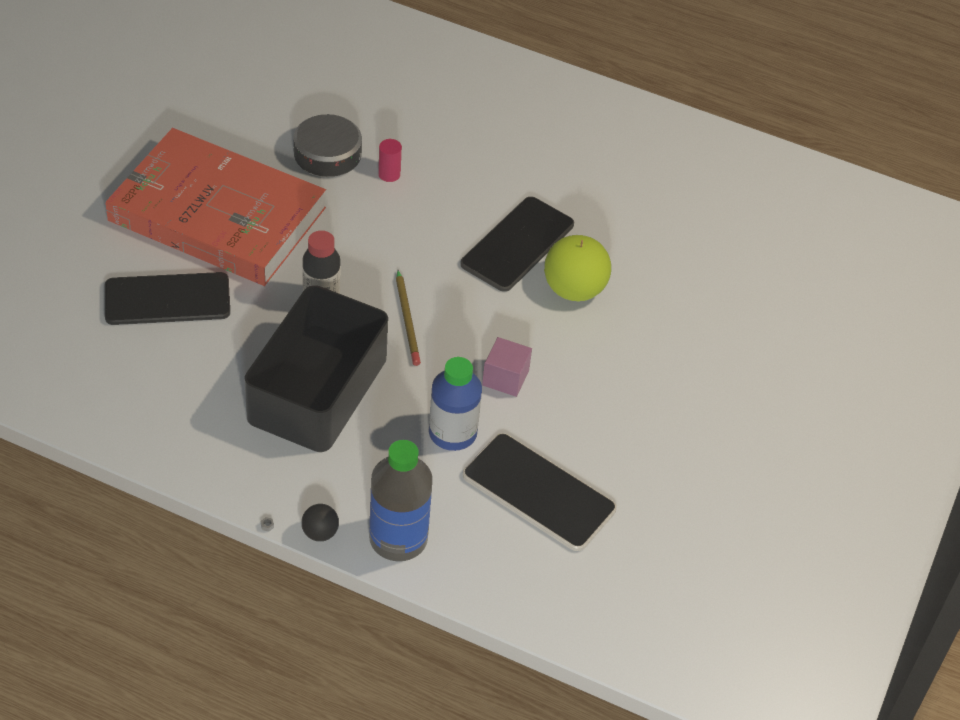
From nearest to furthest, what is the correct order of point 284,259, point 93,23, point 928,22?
point 284,259
point 93,23
point 928,22

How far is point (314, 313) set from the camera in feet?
6.864

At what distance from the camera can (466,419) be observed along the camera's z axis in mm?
1972

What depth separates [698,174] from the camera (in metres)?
2.317

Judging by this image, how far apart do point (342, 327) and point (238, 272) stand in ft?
0.508

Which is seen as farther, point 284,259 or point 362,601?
point 362,601

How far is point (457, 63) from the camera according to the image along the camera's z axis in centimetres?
242.1

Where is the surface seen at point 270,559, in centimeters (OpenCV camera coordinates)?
(-30.6, 29.1, 266.0)

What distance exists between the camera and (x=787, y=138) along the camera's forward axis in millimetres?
3312

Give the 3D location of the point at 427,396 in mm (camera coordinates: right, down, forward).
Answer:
(-59, 41, 2057)

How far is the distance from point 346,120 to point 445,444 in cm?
50.1

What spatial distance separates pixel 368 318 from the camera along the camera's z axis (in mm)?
2060

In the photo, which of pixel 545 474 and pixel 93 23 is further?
pixel 93 23

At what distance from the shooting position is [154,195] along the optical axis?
7.169 feet

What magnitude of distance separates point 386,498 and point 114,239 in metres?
0.562

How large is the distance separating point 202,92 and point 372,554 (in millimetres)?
743

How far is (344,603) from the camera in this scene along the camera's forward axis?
8.599 ft
